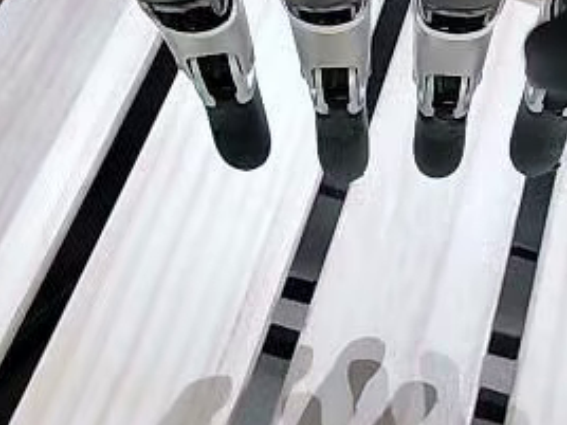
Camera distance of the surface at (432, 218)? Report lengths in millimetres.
Around 261 mm.
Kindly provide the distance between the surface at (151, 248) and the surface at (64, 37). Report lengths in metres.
0.099 m or so.
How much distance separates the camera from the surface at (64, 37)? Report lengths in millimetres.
300 mm, roughly.
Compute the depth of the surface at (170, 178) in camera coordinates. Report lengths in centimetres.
The depth is 27.2 cm.
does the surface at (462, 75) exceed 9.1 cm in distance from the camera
yes
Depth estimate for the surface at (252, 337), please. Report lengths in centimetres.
24.2 cm, roughly.
